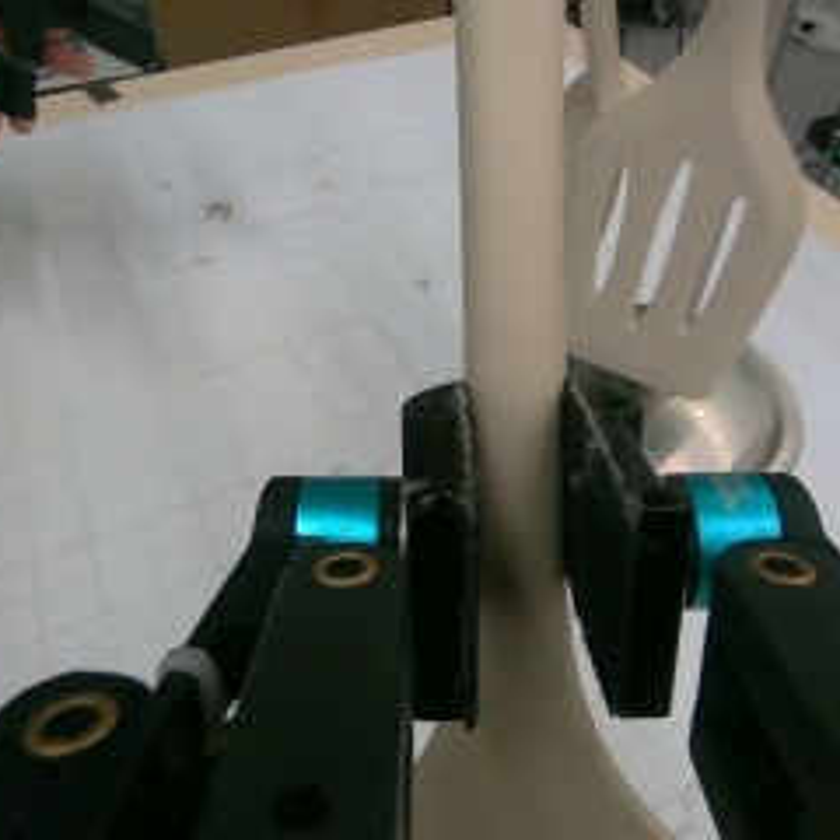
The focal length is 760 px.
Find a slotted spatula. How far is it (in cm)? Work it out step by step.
Location: (635, 173)
Edges: (684, 50), (684, 393)
Size in pixels = 393 - 50 = 343 px
Actual size ≈ 11.0 cm
Depth = focal length × actual size / size in pixels = 760 × 11.0 / 343 = 24.4 cm
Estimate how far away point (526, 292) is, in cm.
9.7
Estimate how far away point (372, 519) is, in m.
0.081
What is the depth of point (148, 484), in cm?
34.9
